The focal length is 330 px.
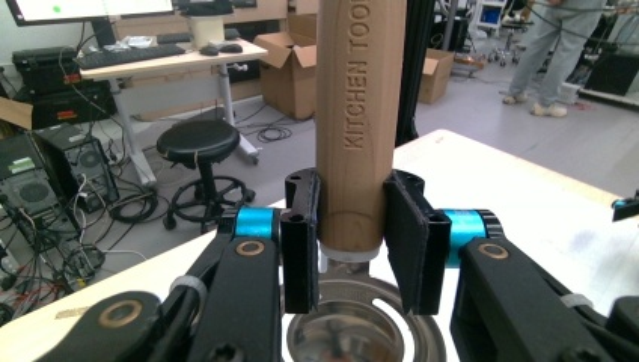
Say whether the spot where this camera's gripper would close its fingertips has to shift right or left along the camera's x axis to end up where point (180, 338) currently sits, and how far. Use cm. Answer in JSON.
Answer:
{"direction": "left", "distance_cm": 3.4}

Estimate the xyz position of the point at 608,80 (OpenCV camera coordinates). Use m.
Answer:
(2.498, -0.854, 2.791)

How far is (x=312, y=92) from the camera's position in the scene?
2315 millimetres

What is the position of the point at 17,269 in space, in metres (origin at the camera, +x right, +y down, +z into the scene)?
(-1.108, 0.329, 1.193)

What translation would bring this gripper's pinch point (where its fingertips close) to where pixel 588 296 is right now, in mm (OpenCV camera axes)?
(361, 154, 333)

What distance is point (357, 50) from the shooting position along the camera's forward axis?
8.5 cm

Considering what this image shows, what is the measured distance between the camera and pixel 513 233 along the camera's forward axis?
551 millimetres

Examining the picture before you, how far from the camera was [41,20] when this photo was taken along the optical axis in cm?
123.2

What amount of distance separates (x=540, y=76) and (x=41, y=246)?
12.750ft

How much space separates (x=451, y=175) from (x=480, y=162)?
0.11 metres

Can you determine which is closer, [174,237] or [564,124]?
[174,237]

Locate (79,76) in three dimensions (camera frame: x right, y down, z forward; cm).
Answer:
(-155.3, -67.3, 209.9)

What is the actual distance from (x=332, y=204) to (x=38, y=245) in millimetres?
1598

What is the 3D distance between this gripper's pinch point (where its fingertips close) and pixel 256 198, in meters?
1.50

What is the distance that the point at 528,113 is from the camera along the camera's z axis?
8.426ft

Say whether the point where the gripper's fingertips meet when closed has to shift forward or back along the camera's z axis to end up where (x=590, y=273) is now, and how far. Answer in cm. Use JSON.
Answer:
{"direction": "forward", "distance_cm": 36.6}

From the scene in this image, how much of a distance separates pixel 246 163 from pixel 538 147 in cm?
185.0

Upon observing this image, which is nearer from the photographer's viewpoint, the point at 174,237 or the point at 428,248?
the point at 428,248

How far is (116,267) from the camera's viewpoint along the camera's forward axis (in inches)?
49.37

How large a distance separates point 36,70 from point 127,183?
1100 mm

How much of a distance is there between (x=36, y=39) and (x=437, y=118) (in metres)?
2.78

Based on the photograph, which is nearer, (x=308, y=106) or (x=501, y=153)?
(x=501, y=153)

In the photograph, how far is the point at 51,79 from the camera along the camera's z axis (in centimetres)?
206.1

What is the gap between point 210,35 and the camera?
1533 millimetres

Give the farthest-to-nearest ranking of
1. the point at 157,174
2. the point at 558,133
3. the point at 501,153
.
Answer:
the point at 558,133 > the point at 157,174 > the point at 501,153

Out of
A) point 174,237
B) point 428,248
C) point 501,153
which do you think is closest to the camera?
point 428,248

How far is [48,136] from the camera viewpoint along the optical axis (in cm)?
140.1
